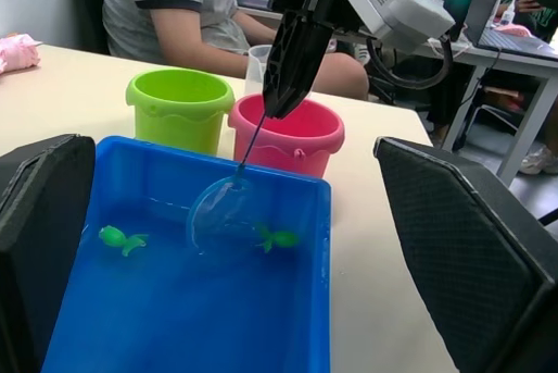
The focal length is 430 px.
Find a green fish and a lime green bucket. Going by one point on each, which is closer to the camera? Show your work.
Green fish: at (112, 237), depth ≈ 35.1 cm
Lime green bucket: at (182, 104), depth ≈ 43.9 cm
Depths: 35.1 < 43.9
Answer: green fish
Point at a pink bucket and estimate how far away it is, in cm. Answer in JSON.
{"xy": [297, 143], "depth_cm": 39.4}
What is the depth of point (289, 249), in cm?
36.2
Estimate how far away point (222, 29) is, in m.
1.085
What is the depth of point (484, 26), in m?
1.108
